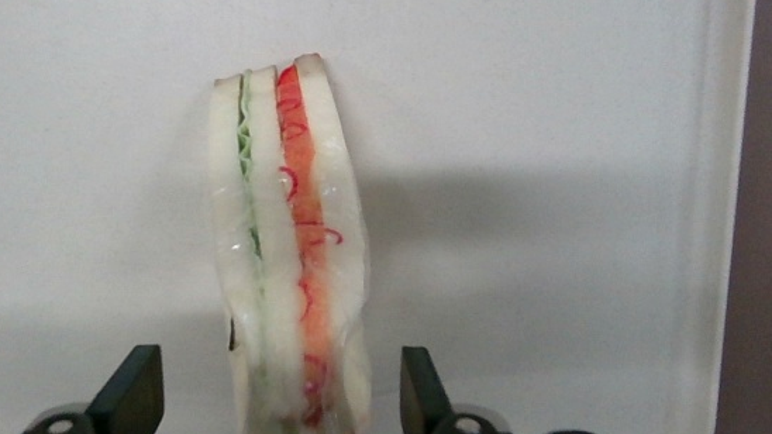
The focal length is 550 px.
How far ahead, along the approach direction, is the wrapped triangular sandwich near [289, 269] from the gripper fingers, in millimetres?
17 millimetres
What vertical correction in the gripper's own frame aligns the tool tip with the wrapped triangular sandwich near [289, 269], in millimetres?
up by 25 millimetres
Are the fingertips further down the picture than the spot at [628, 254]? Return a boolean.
true
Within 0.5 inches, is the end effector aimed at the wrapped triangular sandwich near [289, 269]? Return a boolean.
false
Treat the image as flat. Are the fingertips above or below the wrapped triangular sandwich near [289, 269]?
below
